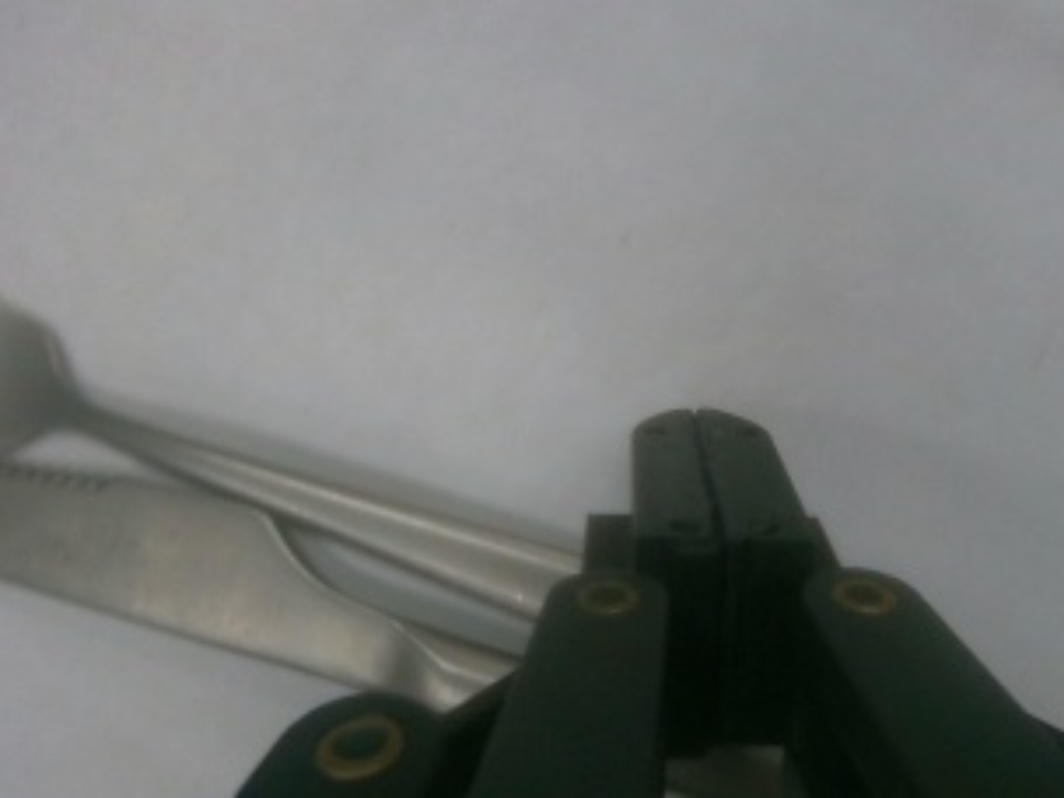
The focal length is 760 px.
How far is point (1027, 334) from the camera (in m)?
0.110
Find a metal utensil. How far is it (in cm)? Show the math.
Position in the image: (176, 558)
Edge pixels: (177, 630), (216, 499)
Size in the image = √((216 − 177)² + (630 − 499)²) = 137 px
Physical size ≈ 2.1 cm
Depth = focal length × physical size ÷ size in the image = 760 × 2.1 ÷ 137 = 11.6 cm
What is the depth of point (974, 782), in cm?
4.9
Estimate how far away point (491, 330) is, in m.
0.117
